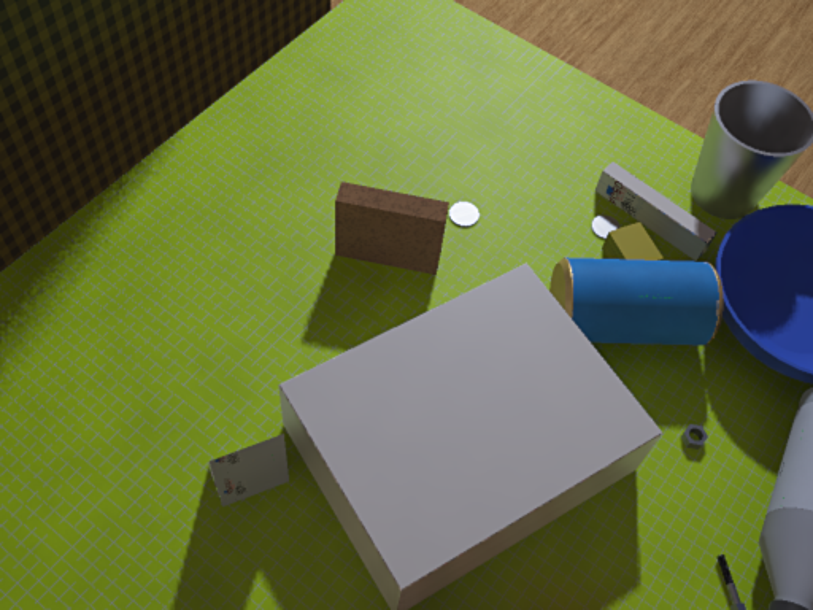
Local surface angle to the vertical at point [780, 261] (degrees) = 56
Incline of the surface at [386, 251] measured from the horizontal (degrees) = 90
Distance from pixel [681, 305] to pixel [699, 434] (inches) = 4
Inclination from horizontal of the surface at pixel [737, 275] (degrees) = 39
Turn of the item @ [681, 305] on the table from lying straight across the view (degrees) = 0
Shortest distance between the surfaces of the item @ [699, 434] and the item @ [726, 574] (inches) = 3
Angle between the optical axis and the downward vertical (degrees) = 32
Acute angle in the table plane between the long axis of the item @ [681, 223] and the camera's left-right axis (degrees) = 43
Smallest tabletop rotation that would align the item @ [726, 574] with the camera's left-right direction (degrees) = 81
